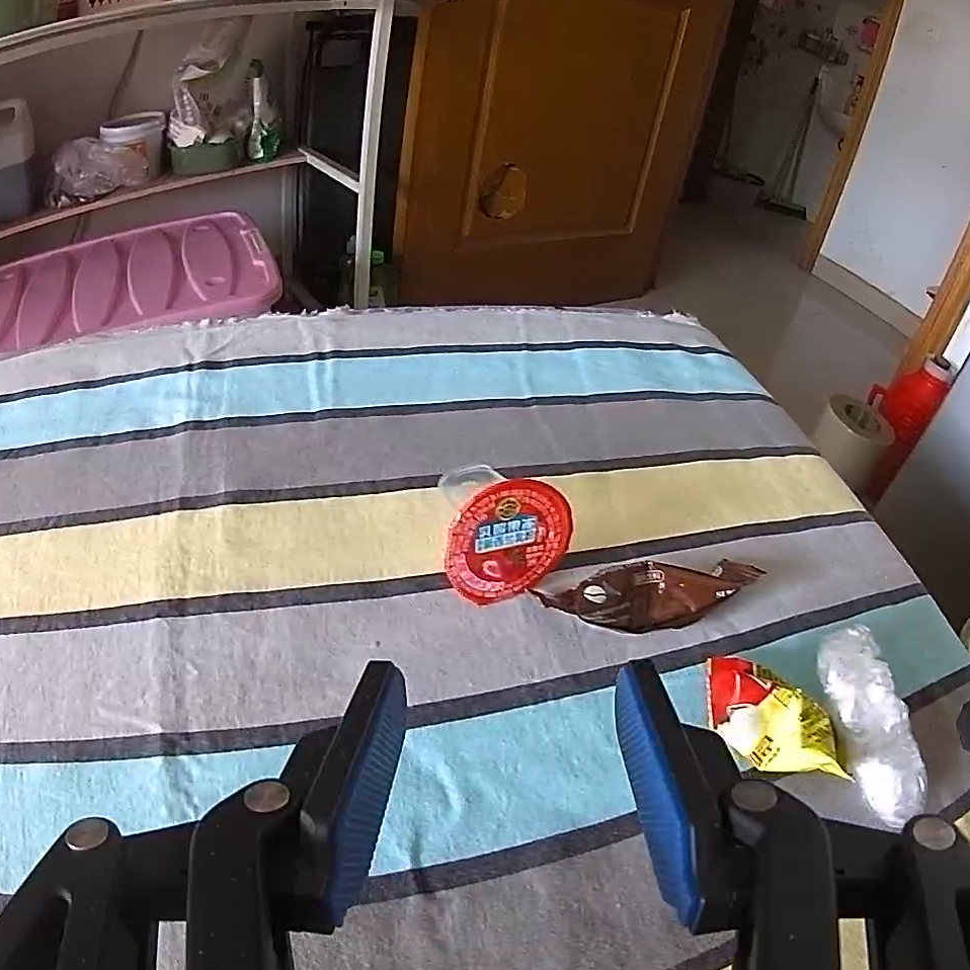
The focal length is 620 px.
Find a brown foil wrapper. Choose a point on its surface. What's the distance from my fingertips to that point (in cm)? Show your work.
Where the fingertips would meet: at (514, 676), depth ≈ 13.1 cm
Brown foil wrapper: at (645, 597), depth ≈ 22.2 cm
Ahead = object depth − fingertip depth = 22.2 − 13.1 = 9.1 cm
Right of the fingertips ≈ 4.8 cm
Down from the fingertips ≈ -0.4 cm
Distance = √(ahead² + right² + down²) = √(9.1² + 4.8² + (-0.4)²) = 10.3 cm
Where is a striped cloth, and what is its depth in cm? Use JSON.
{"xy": [118, 537], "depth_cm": 20.9}
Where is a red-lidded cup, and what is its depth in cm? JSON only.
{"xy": [513, 542], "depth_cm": 21.3}
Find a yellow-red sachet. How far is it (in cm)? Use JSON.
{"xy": [777, 719], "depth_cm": 18.3}
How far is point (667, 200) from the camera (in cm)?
141.0
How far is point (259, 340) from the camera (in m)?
0.312
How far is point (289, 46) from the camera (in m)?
0.901
